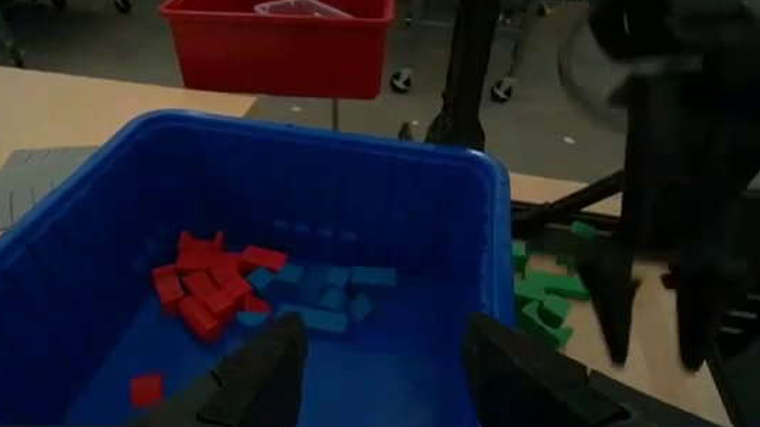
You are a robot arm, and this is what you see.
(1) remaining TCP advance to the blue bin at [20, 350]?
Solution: 259 mm
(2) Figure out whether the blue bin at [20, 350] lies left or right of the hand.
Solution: left
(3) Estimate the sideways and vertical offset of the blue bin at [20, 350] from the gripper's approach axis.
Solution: 306 mm to the left / 169 mm down
